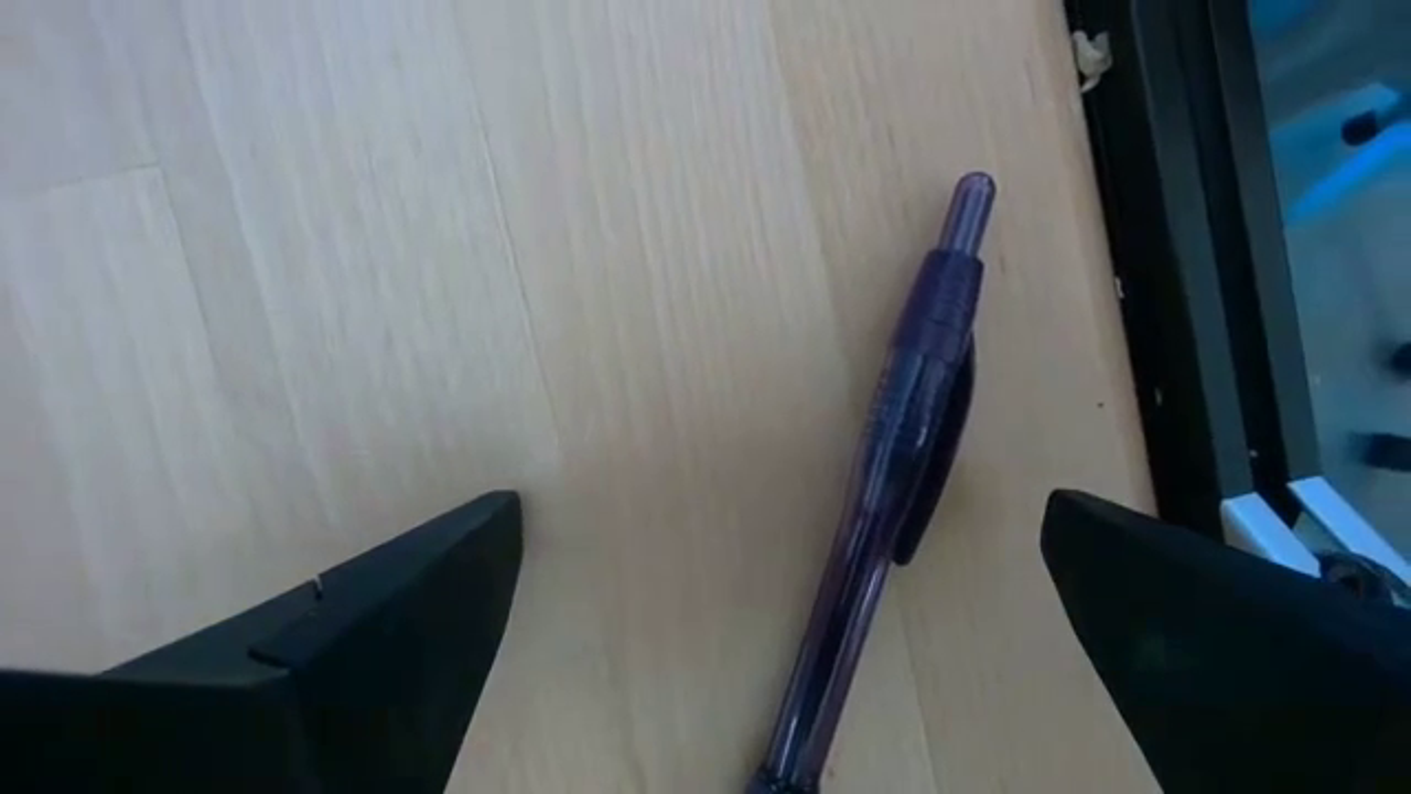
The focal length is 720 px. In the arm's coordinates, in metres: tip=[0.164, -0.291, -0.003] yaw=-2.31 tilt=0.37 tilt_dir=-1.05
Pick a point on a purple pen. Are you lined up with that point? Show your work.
Purple pen: pixel (894, 473)
Where the gripper would land: (775, 525)
Error right in the image ≈ 0.016 m
Error up in the image ≈ 0.009 m
Image right, in the arm's axes = (cos(yaw), sin(yaw)) = (cos(-2.31), sin(-2.31)) = (-0.674, -0.739)
Image up, in the arm's axes = (-sin(yaw), cos(yaw)) = (0.739, -0.674)
Move = error right × image right + error up × image up = 0.016 × (-0.674, -0.739) + 0.009 × (0.739, -0.674) = (-0.004, -0.018) m
Target = tip + move = (0.164, -0.291) + (-0.004, -0.018) = (0.160, -0.309) m
Length of the move = √((-0.004)² + (-0.018)²) = 0.018 m
Lined up (within 0.02 m)? 0.018 < 0.02, so yes
